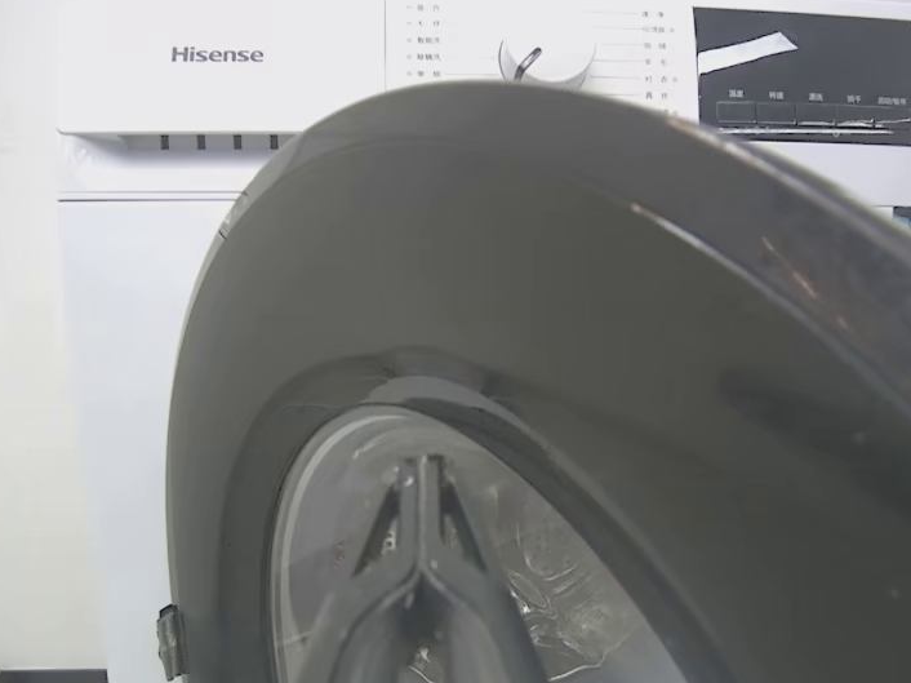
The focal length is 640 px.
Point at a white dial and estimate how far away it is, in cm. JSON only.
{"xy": [549, 47], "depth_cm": 37.7}
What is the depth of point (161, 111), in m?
0.38
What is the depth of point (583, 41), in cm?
38.3
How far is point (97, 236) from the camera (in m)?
0.39
